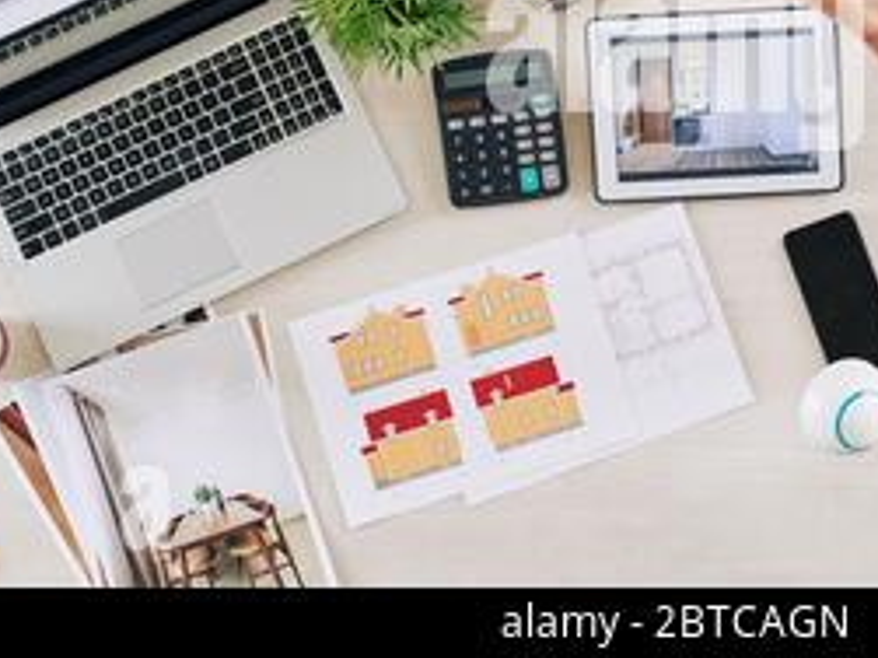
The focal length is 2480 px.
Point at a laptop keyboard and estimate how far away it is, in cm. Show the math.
Location: (162, 138)
Endpoints: (5, 215), (323, 64)
Apparent size = √((323 − 5)² + (215 − 64)²) = 352 px
Actual size ≈ 32.5 cm
Distance = focal length × actual size ÷ apparent size = 2480 × 32.5 ÷ 352 = 229.0 cm
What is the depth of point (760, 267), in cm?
230.0
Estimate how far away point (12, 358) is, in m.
2.27
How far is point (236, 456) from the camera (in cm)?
229.7
